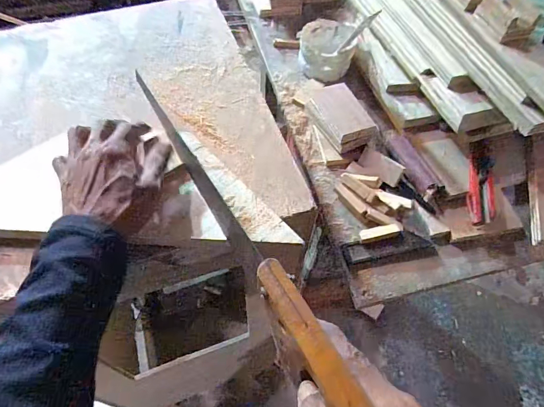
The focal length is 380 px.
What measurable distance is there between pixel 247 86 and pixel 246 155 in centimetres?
11.7

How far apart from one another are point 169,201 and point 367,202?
0.25 metres

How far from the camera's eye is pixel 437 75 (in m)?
0.50

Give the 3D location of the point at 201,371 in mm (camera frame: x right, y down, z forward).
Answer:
(-217, 521, 1182)

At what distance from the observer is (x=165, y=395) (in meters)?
1.15

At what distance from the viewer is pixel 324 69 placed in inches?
23.64

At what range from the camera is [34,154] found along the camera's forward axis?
0.42 metres

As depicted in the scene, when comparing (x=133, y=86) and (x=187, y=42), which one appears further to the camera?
(x=187, y=42)

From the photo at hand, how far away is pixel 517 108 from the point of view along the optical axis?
43.4cm

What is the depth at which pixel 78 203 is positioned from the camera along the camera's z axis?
322 mm

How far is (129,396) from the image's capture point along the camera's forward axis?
3.688ft

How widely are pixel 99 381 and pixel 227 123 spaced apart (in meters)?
0.97

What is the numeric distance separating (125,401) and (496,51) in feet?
4.02

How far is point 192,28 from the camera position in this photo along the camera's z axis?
1.871ft

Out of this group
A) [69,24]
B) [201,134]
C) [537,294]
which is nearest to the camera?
[201,134]

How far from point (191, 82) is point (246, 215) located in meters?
0.23

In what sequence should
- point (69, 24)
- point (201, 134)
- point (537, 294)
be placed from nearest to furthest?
point (201, 134) < point (69, 24) < point (537, 294)

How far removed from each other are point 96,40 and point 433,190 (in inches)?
19.85

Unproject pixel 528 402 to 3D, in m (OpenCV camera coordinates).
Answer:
(0.812, 0.630, 1.208)

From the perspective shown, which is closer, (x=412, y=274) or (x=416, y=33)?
(x=412, y=274)

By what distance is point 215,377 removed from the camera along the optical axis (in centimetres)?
117.7

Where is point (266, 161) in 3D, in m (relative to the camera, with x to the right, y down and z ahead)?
(-0.006, -0.049, 0.441)

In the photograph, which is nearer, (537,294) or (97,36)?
(97,36)
